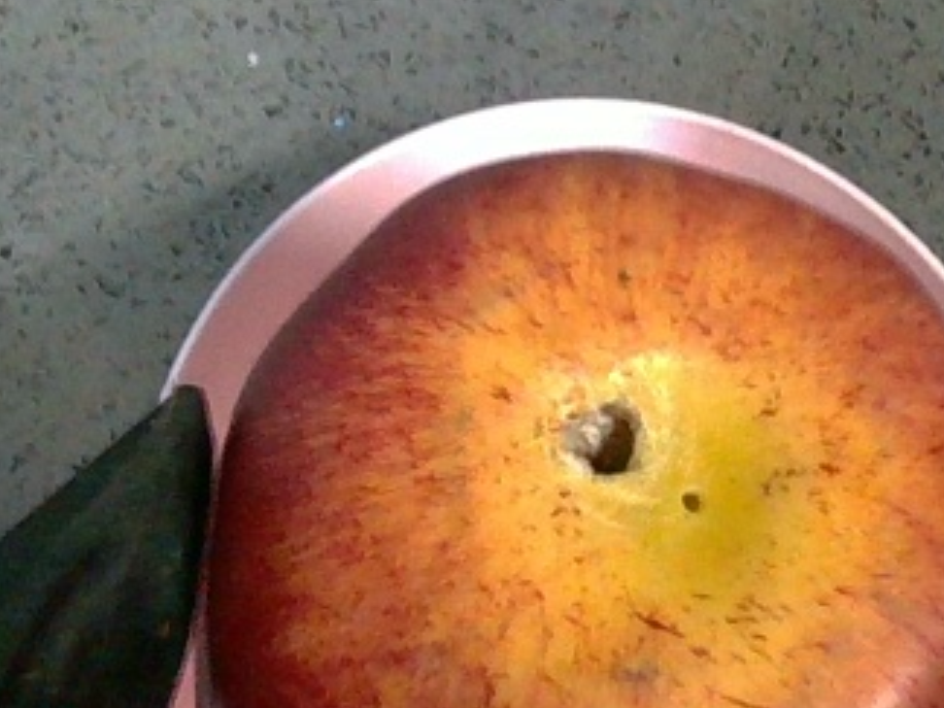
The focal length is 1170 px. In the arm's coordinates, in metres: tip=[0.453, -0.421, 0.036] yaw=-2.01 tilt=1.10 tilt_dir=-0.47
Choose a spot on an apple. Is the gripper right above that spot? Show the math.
Apple: at (619, 555)
Going straight down, the gripper lands at: (598, 437)
Error right in the image ≈ -0.002 m
Error up in the image ≈ -0.015 m
Image right, in the arm's axes = (cos(yaw), sin(yaw)) = (cos(-2.01), sin(-2.01)) = (-0.425, -0.905)
Image up, in the arm's axes = (-sin(yaw), cos(yaw)) = (0.905, -0.425)
Move = error right × image right + error up × image up = -0.002 × (-0.425, -0.905) + (-0.015) × (0.905, -0.425) = (-0.013, 0.008) m
Goal = tip + move = (0.453, -0.421) + (-0.013, 0.008) = (0.440, -0.413) m
Length of the move = √((-0.013)² + 0.008²) = 0.015 m
Lined up (within 0.02 m)? 0.015 < 0.02, so yes
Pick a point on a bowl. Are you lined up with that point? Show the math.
Bowl: at (319, 231)
Going straight down, the gripper lands at: (598, 437)
Error right in the image ≈ -0.031 m
Error up in the image ≈ 0.046 m
Image right, in the arm's axes = (cos(yaw), sin(yaw)) = (cos(-2.01), sin(-2.01)) = (-0.425, -0.905)
Image up, in the arm's axes = (-sin(yaw), cos(yaw)) = (0.905, -0.425)
Move = error right × image right + error up × image up = -0.031 × (-0.425, -0.905) + 0.046 × (0.905, -0.425) = (0.055, 0.009) m
Goal = tip + move = (0.453, -0.421) + (0.055, 0.009) = (0.508, -0.412) m
Length of the move = √(0.055² + 0.009²) = 0.056 m
Lined up (within 0.02 m)? 0.056 ≥ 0.02, so no
